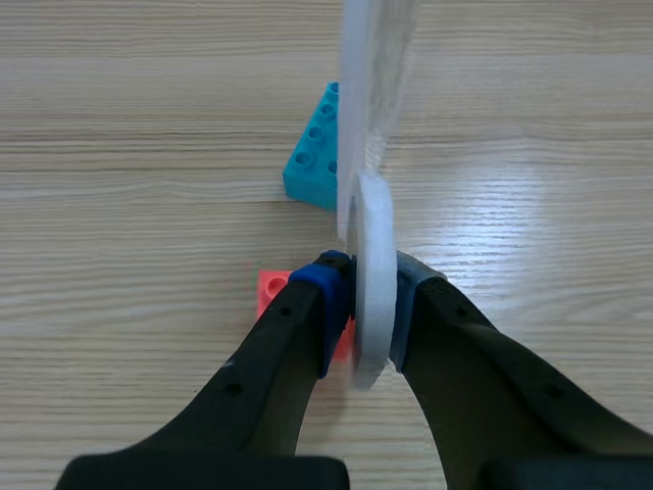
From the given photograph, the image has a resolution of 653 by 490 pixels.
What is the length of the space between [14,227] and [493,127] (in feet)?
0.858

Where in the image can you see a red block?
[270,290]

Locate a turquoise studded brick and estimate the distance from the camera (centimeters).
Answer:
(311, 154), 18.8 centimeters

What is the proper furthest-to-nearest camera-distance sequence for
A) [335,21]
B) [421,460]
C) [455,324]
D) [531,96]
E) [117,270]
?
[335,21]
[531,96]
[117,270]
[421,460]
[455,324]

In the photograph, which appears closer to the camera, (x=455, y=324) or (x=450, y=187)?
(x=455, y=324)

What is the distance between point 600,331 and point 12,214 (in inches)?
11.48

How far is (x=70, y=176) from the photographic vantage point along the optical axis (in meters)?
0.214

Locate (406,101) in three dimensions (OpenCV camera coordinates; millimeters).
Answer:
(45, -89, 236)

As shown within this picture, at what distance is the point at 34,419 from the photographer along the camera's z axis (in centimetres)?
16.5

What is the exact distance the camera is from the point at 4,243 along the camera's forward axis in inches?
7.79

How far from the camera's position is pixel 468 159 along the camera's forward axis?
21.8 centimetres

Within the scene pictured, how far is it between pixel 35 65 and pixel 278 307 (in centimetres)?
26.8

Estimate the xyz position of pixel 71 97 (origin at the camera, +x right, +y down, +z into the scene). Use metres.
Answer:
(-0.155, -0.093, 0.238)

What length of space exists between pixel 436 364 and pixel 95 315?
6.28 inches

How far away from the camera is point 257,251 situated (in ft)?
0.640

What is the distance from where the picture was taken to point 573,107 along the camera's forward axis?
0.765ft

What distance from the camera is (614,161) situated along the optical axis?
217mm

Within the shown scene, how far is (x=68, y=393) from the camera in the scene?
0.552ft
